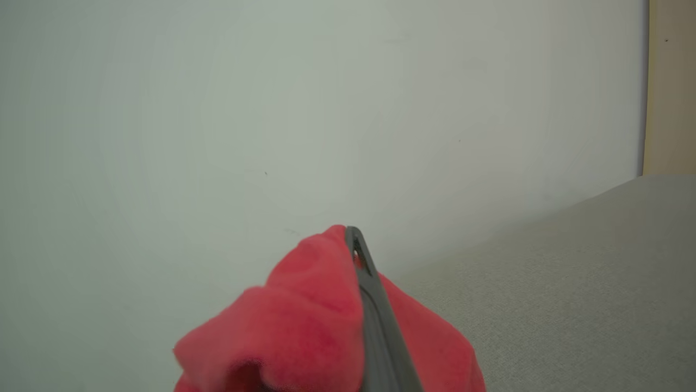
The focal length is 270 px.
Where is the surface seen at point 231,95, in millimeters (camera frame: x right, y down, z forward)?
(-255, -273, 582)

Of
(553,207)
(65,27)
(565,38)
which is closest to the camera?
(65,27)

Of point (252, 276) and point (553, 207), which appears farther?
point (553, 207)

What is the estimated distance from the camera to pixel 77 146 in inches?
20.93

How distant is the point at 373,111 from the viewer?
0.66 meters

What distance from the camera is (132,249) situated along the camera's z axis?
605mm

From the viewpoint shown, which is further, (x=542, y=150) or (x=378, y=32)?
(x=542, y=150)

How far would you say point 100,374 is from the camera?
0.65m

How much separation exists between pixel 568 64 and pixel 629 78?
30.4cm

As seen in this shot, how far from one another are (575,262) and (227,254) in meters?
0.71

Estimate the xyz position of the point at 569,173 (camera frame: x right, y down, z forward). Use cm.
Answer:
(75.2, -14.9, 85.8)

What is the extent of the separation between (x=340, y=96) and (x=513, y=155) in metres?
0.55

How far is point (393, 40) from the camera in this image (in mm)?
627

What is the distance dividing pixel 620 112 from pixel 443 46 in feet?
2.37

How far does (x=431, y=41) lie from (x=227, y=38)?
1.576 ft

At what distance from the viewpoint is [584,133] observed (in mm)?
826

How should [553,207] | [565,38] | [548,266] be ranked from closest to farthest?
[548,266]
[565,38]
[553,207]

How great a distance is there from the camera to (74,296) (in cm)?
59.3

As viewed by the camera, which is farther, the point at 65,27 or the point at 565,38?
the point at 565,38

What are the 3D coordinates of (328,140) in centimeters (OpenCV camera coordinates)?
(-4.3, -19.3, 65.7)

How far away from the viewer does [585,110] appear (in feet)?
2.64

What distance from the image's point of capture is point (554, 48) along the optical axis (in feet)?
2.36

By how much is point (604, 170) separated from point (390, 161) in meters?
0.82
